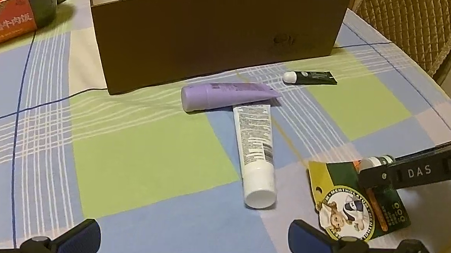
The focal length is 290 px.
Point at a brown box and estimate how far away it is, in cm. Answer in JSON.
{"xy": [264, 9], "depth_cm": 30.1}
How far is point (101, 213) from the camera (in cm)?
23.9
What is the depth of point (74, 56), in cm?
37.8
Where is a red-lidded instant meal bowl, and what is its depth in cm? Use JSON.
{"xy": [21, 4], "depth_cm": 35.6}
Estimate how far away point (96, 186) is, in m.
0.255
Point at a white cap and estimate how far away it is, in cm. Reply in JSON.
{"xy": [257, 176], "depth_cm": 23.6}
